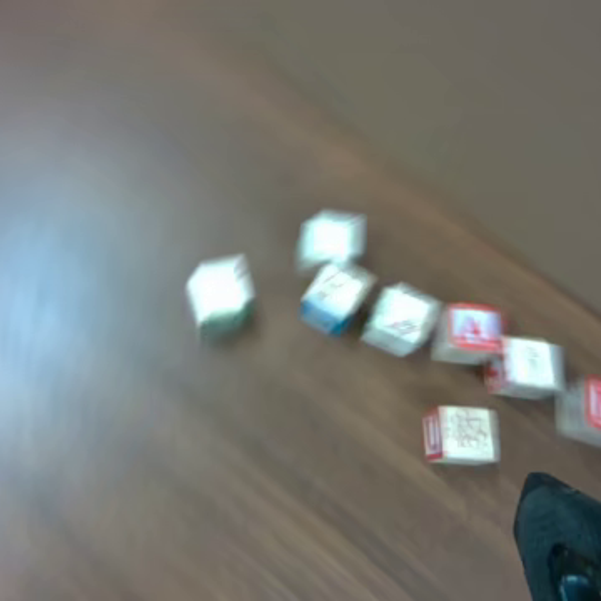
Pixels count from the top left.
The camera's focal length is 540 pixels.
To be placed on the bird cube @ (458, 426), does the base cube @ (403, 318) have to go down or up in the frame?
Answer:
down
State which way the bird cube @ (458, 426) must move sideways for it to be horizontally centred in the photo.
Answer:
left
The bird cube @ (458, 426) needs to end up where the pale cube @ (469, 324) is; how far left/right, up/down and forward/back should it go by the camera's axes? Give it in mm.
Answer:
right by 17, up by 57, forward by 25
Would the fingers be to the left of the base cube @ (403, 318) in this picture?
Answer:
yes
